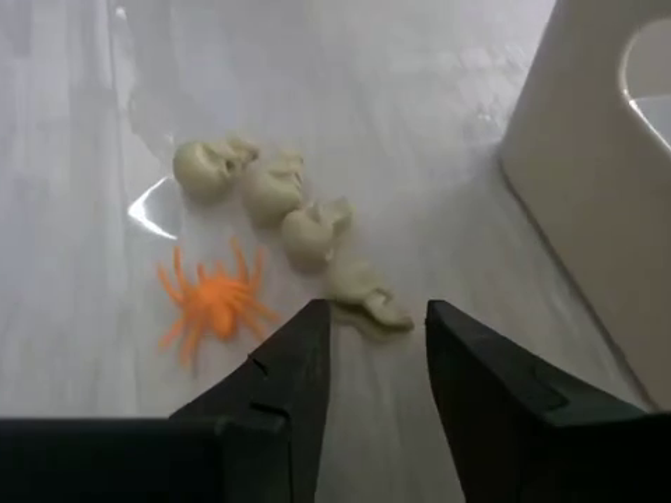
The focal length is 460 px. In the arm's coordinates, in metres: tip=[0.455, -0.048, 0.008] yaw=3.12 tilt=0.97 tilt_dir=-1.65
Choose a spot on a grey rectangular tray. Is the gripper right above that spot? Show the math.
Grey rectangular tray: pixel (628, 238)
Spot straight below the gripper: (385, 339)
Error right in the picture ≈ 0.055 m
Error up in the picture ≈ 0.016 m
Picture right, in the arm's axes = (cos(yaw), sin(yaw)) = (cos(3.12), sin(3.12)) = (-1.000, 0.022)
Picture up, in the arm's axes = (-sin(yaw), cos(yaw)) = (-0.022, -1.000)
Move = error right × picture right + error up × picture up = 0.055 × (-1.000, 0.022) + 0.016 × (-0.022, -1.000) = (-0.055, -0.015) m
Goal = tip + move = (0.455, -0.048) + (-0.055, -0.015) = (0.400, -0.063) m
Distance to move = √((-0.055)² + (-0.015)²) = 0.057 m
Lined up (within 0.02 m)? 0.057 ≥ 0.02, so no
